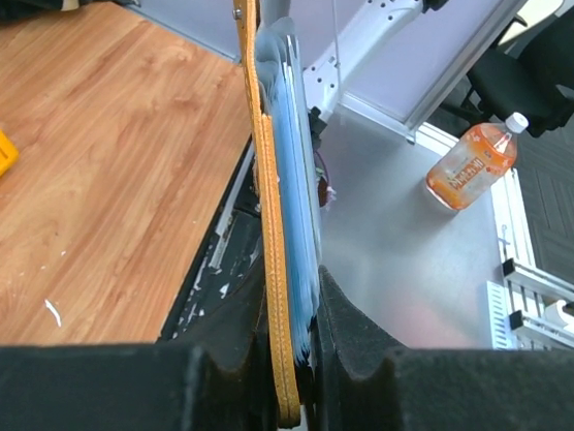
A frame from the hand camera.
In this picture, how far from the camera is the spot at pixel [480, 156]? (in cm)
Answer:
74.0 cm.
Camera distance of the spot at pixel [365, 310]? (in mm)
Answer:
636 mm.
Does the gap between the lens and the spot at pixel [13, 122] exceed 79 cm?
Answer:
No.
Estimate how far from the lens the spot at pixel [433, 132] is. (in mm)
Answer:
974 mm.
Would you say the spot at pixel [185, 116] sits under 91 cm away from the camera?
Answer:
Yes.
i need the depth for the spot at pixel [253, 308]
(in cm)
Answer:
10.1 cm.
